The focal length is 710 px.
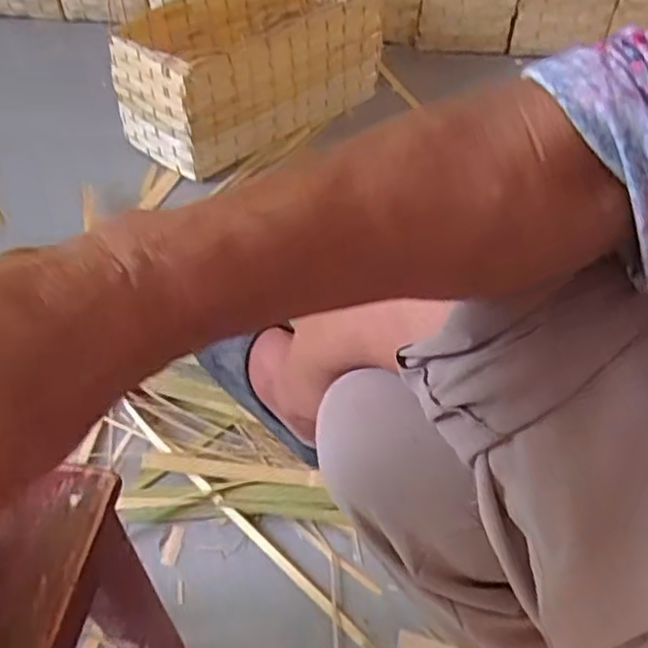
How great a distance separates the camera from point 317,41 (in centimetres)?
112.8

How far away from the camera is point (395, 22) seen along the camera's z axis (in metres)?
1.350

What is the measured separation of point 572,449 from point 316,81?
1014 mm

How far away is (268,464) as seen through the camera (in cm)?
80.8

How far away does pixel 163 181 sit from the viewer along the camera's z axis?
1.133 meters

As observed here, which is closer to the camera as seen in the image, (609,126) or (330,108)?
(609,126)

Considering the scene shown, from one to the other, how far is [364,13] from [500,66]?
362 millimetres

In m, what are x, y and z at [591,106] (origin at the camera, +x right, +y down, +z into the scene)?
(0.094, -0.077, 0.245)

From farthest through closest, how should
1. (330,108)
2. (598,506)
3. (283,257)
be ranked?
(330,108), (598,506), (283,257)

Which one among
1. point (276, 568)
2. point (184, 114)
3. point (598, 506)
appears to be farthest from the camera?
point (184, 114)

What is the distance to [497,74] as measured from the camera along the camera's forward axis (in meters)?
1.371

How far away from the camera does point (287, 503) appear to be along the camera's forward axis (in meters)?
0.784

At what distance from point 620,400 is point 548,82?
4.94 inches

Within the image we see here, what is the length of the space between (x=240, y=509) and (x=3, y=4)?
134.1 centimetres

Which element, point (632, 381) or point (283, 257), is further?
point (632, 381)

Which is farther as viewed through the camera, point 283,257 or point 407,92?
point 407,92

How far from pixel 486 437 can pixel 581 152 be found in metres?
0.128

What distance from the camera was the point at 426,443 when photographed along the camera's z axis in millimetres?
367

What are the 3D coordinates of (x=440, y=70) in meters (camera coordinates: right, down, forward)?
(0.229, -0.499, 1.363)

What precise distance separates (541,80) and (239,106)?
0.889m

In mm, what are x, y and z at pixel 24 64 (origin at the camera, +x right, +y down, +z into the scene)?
(-639, -554, 1462)

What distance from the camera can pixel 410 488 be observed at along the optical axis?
36.9cm

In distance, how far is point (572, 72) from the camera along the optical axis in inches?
9.89
